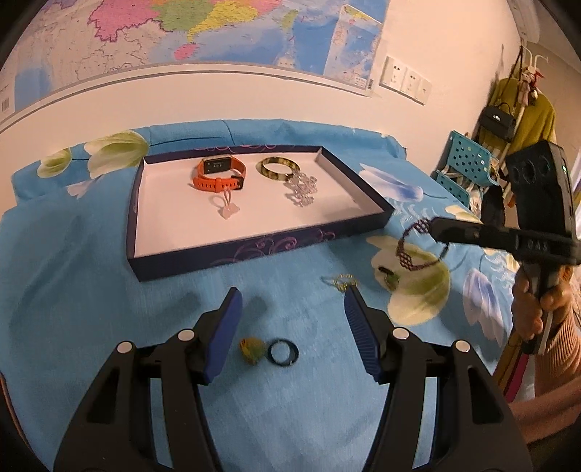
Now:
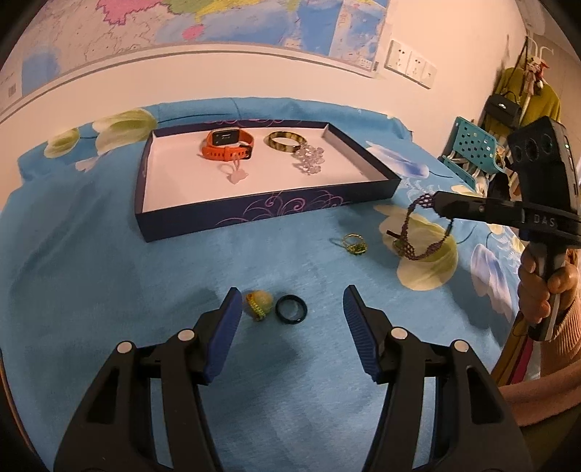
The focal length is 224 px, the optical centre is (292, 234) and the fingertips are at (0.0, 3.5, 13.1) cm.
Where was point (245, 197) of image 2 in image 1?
[236, 241]
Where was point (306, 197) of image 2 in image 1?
[298, 236]
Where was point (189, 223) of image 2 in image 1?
[181, 264]
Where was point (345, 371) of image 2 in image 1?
[334, 408]
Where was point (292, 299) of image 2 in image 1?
[284, 342]
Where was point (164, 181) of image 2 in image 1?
[155, 217]
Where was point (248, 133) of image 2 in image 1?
[240, 161]
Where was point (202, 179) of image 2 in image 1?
[193, 214]
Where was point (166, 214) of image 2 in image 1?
[157, 259]
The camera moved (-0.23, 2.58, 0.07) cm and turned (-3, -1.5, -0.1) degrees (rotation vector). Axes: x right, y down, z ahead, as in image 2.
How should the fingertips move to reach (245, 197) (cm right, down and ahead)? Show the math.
In image 1: (236, 241)
Lens distortion: small
With the camera's turn undone = (236, 241) rotated by (3, 1.5, 0.1) degrees = (242, 229)
Parallax in y = 229 - 197 = 32 px
Pixels from centre = 229 - 234 = -5 px
Depth = (focal length * move down - pixels from centre * move ahead) / parallax = (224 * 2.58 - (-5) * 0.07) / 32 = (577.92 - (-0.35)) / 32 = 578.27 / 32 = 18.1 cm
Right of the camera = (x - centre x) * depth / focal length = (245 - 292) * 18.1 / 224 = -3.8 cm
Down from the camera = (y - centre y) * depth / focal length = (197 - 234) * 18.1 / 224 = -3.0 cm
Offset = (right, down, depth) - fingertips = (-3.8, -3.0, 18.1) - (0.0, 3.5, 13.1) = (-3.8, -6.5, 5.0) cm
Would the fingertips close on that exact spot? no
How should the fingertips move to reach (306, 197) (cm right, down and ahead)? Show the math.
In image 1: (298, 236)
Lens distortion: small
With the camera's turn undone = (298, 236) rotated by (3, 1.5, 0.1) degrees = (304, 224)
Parallax in y = 224 - 197 = 27 px
Pixels from centre = 224 - 234 = -10 px
Depth = (focal length * move down - pixels from centre * move ahead) / parallax = (224 * 2.58 - (-10) * 0.07) / 27 = (577.92 - (-0.7)) / 27 = 578.62 / 27 = 21.4 cm
Right of the camera = (x - centre x) * depth / focal length = (306 - 292) * 21.4 / 224 = 1.3 cm
Down from the camera = (y - centre y) * depth / focal length = (197 - 234) * 21.4 / 224 = -3.5 cm
Offset = (right, down, depth) - fingertips = (1.3, -3.5, 21.4) - (0.0, 3.5, 13.1) = (1.3, -7.0, 8.3) cm
Would the fingertips close on that exact spot? no
